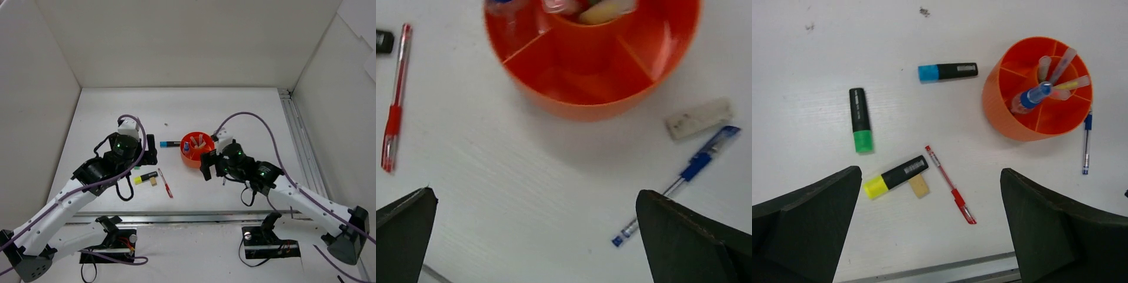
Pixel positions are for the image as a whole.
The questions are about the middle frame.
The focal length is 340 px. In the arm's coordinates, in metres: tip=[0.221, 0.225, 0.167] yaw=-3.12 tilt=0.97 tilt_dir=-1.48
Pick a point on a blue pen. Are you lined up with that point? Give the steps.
Blue pen: pixel (679, 183)
Going straight down, the gripper lands at: (556, 191)
Offset right in the image ≈ 0.108 m
Offset up in the image ≈ 0.007 m
Image right, in the arm's axes = (cos(yaw), sin(yaw)) = (cos(-3.12), sin(-3.12)) = (-1.000, -0.022)
Image up, in the arm's axes = (-sin(yaw), cos(yaw)) = (0.022, -1.000)
Move = offset right * image right + offset up * image up = 0.108 * (-1.000, -0.022) + 0.007 * (0.022, -1.000) = (-0.108, -0.009) m
Goal = tip + move = (0.221, 0.225) + (-0.108, -0.009) = (0.113, 0.216) m
Distance to move = sqrt((-0.108)^2 + (-0.009)^2) = 0.108 m
Lined up (within 0.02 m)? 0.108 >= 0.02, so no
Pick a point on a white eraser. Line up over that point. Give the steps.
White eraser: pixel (698, 118)
Going straight down, the gripper lands at: (556, 191)
Offset right in the image ≈ 0.125 m
Offset up in the image ≈ 0.062 m
Image right, in the arm's axes = (cos(yaw), sin(yaw)) = (cos(-3.12), sin(-3.12)) = (-1.000, -0.022)
Image up, in the arm's axes = (-sin(yaw), cos(yaw)) = (0.022, -1.000)
Move = offset right * image right + offset up * image up = 0.125 * (-1.000, -0.022) + 0.062 * (0.022, -1.000) = (-0.124, -0.065) m
Goal = tip + move = (0.221, 0.225) + (-0.124, -0.065) = (0.097, 0.160) m
Distance to move = sqrt((-0.124)^2 + (-0.065)^2) = 0.140 m
Already lined up (within 0.02 m)? 0.140 >= 0.02, so no
